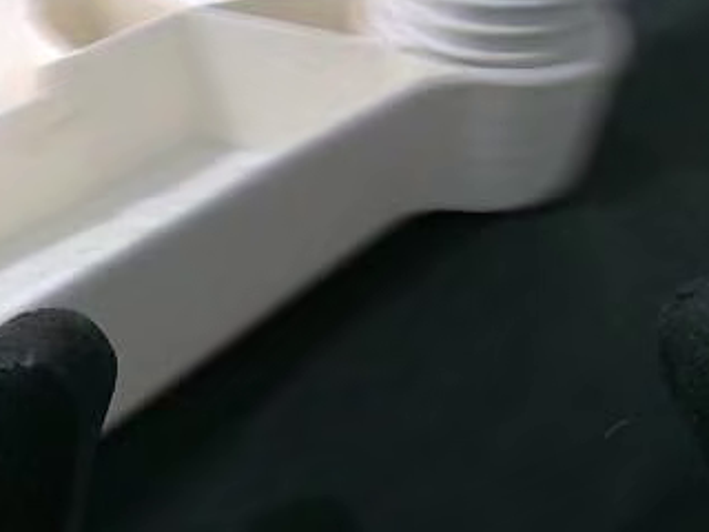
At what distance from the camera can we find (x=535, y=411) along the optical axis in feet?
0.548

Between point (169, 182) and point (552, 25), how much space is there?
86 millimetres

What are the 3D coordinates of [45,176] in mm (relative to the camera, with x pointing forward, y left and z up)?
(184, 64, 19)

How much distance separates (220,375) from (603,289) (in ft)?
0.269

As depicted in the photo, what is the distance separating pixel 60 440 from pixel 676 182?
0.175 metres

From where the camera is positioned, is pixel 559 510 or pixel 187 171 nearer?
pixel 559 510

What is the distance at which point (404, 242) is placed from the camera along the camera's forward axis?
0.199 m

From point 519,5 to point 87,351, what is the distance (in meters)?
0.110

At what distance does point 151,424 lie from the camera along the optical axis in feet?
0.523

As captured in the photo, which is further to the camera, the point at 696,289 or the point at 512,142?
the point at 512,142

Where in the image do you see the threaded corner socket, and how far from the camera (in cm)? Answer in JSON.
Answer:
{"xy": [504, 136], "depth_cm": 18.4}

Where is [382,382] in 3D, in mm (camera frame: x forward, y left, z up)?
(171, -5, -22)

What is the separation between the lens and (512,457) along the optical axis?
16.0cm

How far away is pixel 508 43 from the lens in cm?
17.1

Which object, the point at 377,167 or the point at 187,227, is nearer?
the point at 187,227

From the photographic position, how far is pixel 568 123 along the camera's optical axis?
188mm

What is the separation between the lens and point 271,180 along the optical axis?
0.155 m

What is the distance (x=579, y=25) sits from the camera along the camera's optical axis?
0.173 m
